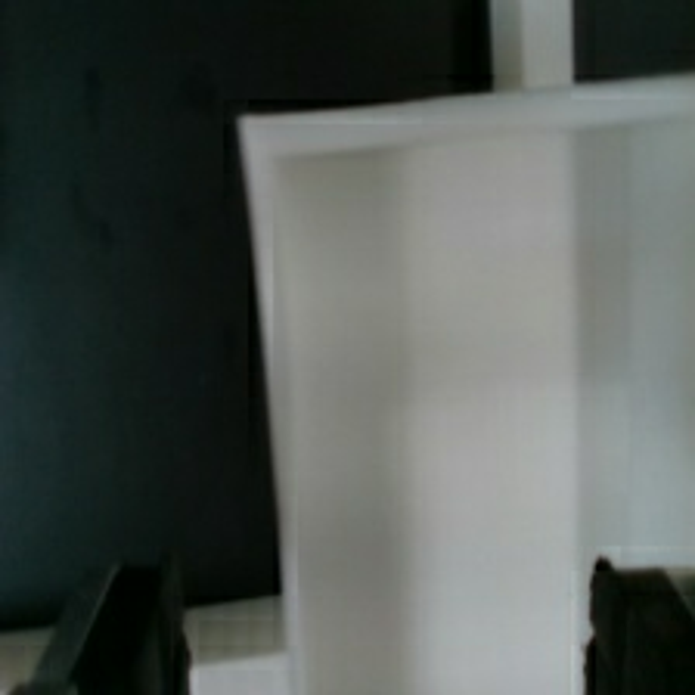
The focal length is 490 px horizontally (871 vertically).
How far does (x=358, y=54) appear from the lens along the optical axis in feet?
0.688

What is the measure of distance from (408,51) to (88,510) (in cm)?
17.9

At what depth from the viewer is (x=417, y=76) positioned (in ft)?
0.700

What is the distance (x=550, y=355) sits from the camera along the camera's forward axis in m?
0.224

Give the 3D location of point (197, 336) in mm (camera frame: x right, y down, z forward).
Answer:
(-67, -1, 213)

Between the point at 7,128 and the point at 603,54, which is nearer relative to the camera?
the point at 7,128

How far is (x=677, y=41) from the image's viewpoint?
22.6cm

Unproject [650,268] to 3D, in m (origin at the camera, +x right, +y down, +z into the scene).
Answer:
(0.136, -0.019, 0.225)

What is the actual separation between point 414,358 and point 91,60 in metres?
0.150

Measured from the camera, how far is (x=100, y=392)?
0.690 feet

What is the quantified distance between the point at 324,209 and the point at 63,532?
0.453 ft

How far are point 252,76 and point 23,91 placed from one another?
9.0 centimetres

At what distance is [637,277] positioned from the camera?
22.5cm

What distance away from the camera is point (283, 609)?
0.225 meters

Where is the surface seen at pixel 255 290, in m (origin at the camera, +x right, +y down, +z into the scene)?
(-0.042, -0.013, 0.213)

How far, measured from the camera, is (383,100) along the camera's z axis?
0.213 m

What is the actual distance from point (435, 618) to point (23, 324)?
0.193m

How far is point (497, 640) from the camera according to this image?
23.3 centimetres

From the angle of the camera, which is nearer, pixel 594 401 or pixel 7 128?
pixel 7 128

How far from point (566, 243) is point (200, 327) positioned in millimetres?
163

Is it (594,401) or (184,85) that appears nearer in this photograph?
(184,85)
